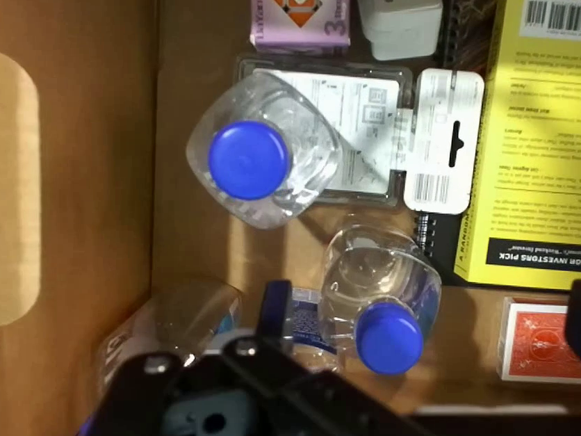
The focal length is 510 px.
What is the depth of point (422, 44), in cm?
32.9
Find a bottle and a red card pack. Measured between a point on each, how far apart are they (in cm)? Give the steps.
Bottle: at (265, 147), depth ≈ 18.6 cm
Red card pack: at (540, 360), depth ≈ 40.0 cm
Difference across the image ≈ 22.2 cm
Depth difference = 40.0 - 18.6 = 21.4 cm
Straight-line distance = sqrt(difference across the image^2 + depth difference^2) = sqrt(22.2^2 + 21.4^2) = 30.8 cm
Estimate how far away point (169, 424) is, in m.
0.101
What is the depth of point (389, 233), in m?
0.336
